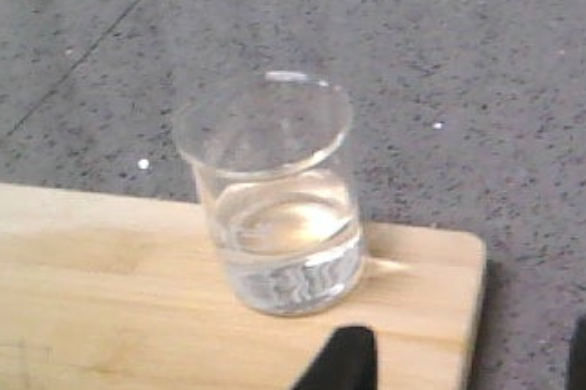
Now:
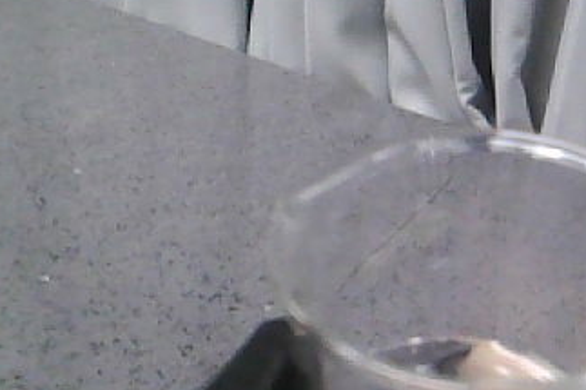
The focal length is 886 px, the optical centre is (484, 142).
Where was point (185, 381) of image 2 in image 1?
[10, 120]
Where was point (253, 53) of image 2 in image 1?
out of view
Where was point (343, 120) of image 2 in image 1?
out of view
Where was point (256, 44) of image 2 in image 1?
out of view
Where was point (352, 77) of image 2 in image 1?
out of view
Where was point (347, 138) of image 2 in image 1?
out of view
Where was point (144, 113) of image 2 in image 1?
out of view
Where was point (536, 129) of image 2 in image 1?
out of view
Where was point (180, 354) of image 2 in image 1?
out of view
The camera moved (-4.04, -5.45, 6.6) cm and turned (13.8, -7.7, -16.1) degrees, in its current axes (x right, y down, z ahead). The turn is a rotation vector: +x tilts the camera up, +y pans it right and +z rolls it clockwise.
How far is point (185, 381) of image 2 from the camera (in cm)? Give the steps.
Match in image 1: (10, 120)
Lens distortion: small
Without the rotation = (10, 120) rotated by (-13.8, 7.7, 16.1) degrees = (144, 219)
Parallax in y = 219 - 381 = -162 px
Pixels from centre = 219 - 142 = 77 px
Depth = (focal length * move down - pixels from centre * move ahead) / parallax = (886 * (-5.45) - 77 * 6.6) / (-162) = (-4828.7 - 508.2) / (-162) = -5336.9 / (-162) = 32.9 cm
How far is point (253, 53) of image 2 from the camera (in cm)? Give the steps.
Match in image 1: out of view, so can't triangulate
Depth ~ 64.3 cm
